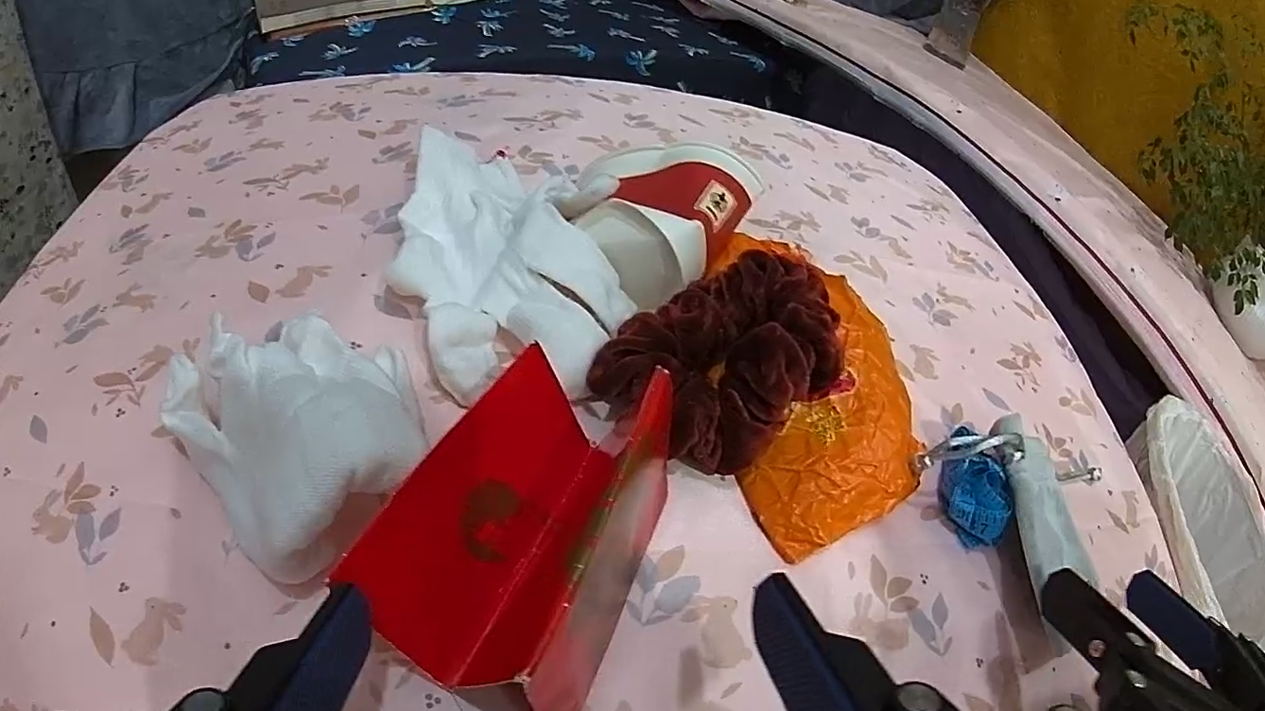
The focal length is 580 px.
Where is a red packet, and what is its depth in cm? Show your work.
Position in the image: (500, 563)
Opposite edges: (433, 679), (670, 384)
Apparent size = √((670 − 433)² + (679 − 384)²) = 378 px
True size ≈ 9.8 cm
Depth = focal length × true size ÷ apparent size = 580 × 9.8 ÷ 378 = 15.0 cm
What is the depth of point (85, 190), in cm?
57.7
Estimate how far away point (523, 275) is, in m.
0.205
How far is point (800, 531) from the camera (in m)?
0.172
